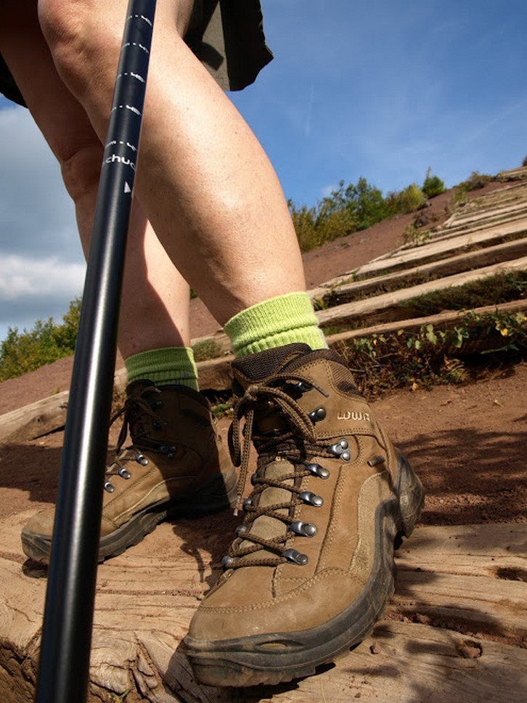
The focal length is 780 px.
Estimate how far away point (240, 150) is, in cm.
60.7
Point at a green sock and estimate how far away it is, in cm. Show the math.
Location: (275, 325)
Opposite edges: (227, 333), (316, 318)
Apparent size = sqrt((316 - 227)**2 + (333 - 318)**2) = 90 px
Physical size ~ 7.1 cm
Depth = focal length * physical size / apparent size = 780 * 7.1 / 90 = 61.5 cm
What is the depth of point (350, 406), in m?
0.626
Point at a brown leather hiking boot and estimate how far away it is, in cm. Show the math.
Location: (304, 524)
Opposite edges: (275, 681), (333, 353)
Apparent size = sqrt((333 - 275)**2 + (681 - 353)**2) = 333 px
Physical size ~ 24.2 cm
Depth = focal length * physical size / apparent size = 780 * 24.2 / 333 = 56.7 cm
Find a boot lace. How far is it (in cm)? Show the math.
Location: (271, 449)
Opposite edges: (259, 563), (284, 378)
Apparent size = sqrt((284 - 259)**2 + (563 - 378)**2) = 187 px
Physical size ~ 14.5 cm
Depth = focal length * physical size / apparent size = 780 * 14.5 / 187 = 60.5 cm
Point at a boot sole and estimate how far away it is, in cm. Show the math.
Location: (330, 634)
Opposite edges: (206, 684), (422, 505)
Apparent size = sqrt((422 - 206)**2 + (684 - 505)**2) = 281 px
Physical size ~ 18.1 cm
Depth = focal length * physical size / apparent size = 780 * 18.1 / 281 = 50.2 cm
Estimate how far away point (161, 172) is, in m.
0.587
